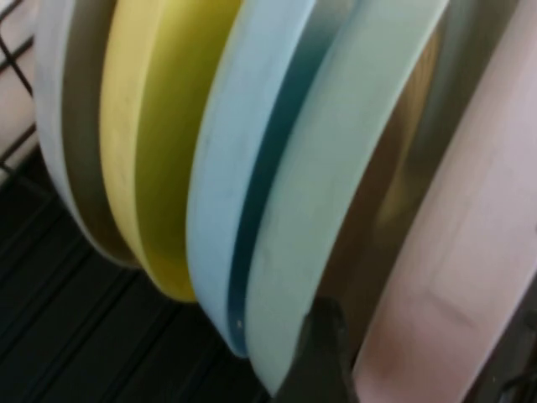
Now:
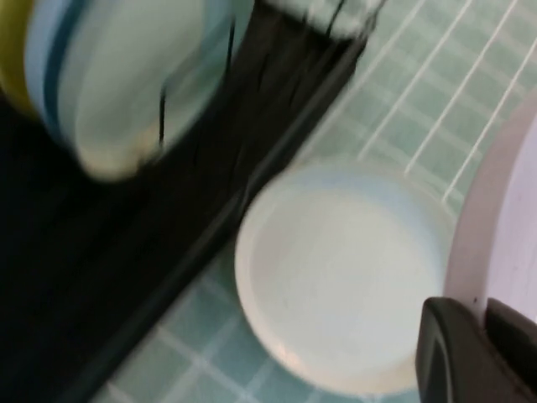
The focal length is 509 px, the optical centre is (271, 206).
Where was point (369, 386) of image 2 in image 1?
out of view
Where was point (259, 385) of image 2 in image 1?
out of view
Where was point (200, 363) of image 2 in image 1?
out of view
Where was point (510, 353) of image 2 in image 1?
on the gripper
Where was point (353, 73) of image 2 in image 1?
out of view
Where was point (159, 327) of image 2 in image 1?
out of view
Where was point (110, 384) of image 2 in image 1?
out of view
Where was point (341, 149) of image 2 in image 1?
out of view
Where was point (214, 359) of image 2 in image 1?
out of view
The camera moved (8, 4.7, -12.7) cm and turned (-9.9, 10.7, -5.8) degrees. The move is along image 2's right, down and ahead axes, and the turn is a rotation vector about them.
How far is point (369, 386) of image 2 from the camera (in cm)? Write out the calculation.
Match in image 1: out of view, so can't triangulate
Depth ~ 37.4 cm
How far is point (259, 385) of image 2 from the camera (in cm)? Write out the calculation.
Match in image 1: out of view, so can't triangulate
Depth ~ 37.5 cm
